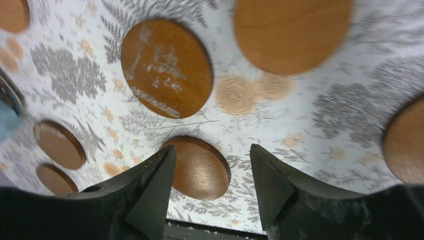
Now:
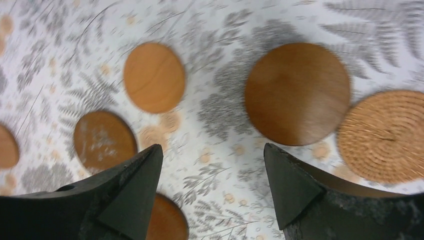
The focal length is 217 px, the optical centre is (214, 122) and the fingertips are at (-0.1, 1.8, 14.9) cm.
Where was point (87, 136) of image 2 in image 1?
[145, 50]
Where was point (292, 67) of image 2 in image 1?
out of view
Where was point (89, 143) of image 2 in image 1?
[145, 60]
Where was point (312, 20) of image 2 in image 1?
out of view
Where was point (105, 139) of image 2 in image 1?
[172, 68]
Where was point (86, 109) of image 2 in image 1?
[153, 9]
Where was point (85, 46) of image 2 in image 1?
out of view
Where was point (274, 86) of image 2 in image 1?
out of view
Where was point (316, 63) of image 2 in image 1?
out of view
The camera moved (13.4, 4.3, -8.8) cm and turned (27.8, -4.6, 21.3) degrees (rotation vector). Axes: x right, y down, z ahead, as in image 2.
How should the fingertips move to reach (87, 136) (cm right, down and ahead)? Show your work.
In image 1: (145, 50)
Lens distortion: small
With the camera's turn undone = (145, 50) rotated by (-27.8, 4.6, -21.3) degrees = (163, 182)
Shift in x = 163 - 87 = 76 px
Pixels from centre = 163 - 214 = -51 px
Depth = (focal length * move right - pixels from centre * move ahead) / shift = (217 * 13.4 - (-51) * (-8.8)) / 76 = (2907.8 - 448.8) / 76 = 2459 / 76 = 32.4 cm
Right of the camera = (x - centre x) * depth / focal length = (87 - 214) * 32.4 / 217 = -19.0 cm
Down from the camera = (y - centre y) * depth / focal length = (136 - 122) * 32.4 / 217 = 2.1 cm
Offset = (right, down, depth) - fingertips = (-19.0, 2.1, 32.4) - (-0.1, 1.8, 14.9) = (-18.9, 0.3, 17.5) cm
Is that point where the fingertips would close? no
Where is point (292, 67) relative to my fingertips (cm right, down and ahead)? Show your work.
In image 1: out of view, so can't triangulate
Depth ≈ 22.6 cm
Right of the camera = (x - centre x) * depth / focal length = (292 - 214) * 22.6 / 217 = 8.1 cm
Down from the camera = (y - centre y) * depth / focal length = (67 - 122) * 22.6 / 217 = -5.7 cm
Offset = (right, down, depth) - fingertips = (8.1, -5.7, 22.6) - (-0.1, 1.8, 14.9) = (8.2, -7.5, 7.7) cm
Is that point where the fingertips would close? no
